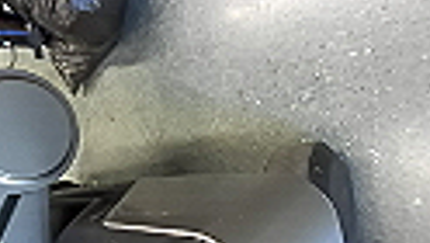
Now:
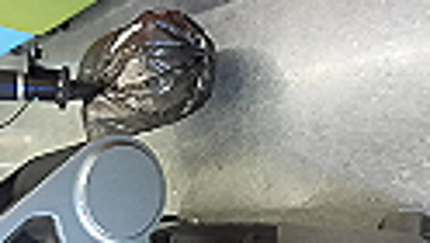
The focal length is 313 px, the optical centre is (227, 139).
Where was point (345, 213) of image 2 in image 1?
[244, 153]
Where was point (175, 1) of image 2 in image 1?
out of view
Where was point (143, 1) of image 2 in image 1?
out of view
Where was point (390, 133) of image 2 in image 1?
[285, 44]
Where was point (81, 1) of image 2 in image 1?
out of view
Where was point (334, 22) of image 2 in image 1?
out of view
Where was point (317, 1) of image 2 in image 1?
out of view
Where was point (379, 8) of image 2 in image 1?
out of view
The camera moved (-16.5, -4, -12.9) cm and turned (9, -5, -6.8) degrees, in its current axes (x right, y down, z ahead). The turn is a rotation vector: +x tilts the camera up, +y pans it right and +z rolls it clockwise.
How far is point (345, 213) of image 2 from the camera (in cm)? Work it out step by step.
Match in image 1: (244, 153)
Lens distortion: small
Without the rotation = (244, 153) rotated by (-9, 5, 6.8) degrees = (267, 207)
Shift in x = 267 - 345 = -78 px
Pixels from centre = 267 - 227 = 40 px
Depth = (focal length × move right - pixels from centre × move ahead) / shift = (313 × (-16.5) - 40 × (-12.9)) / (-78) = (-5164.5 - (-516)) / (-78) = -4648.5 / (-78) = 59.6 cm
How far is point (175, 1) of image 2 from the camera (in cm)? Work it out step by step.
Match in image 1: out of view, so can't triangulate
Depth by eye ≈ 94.0 cm
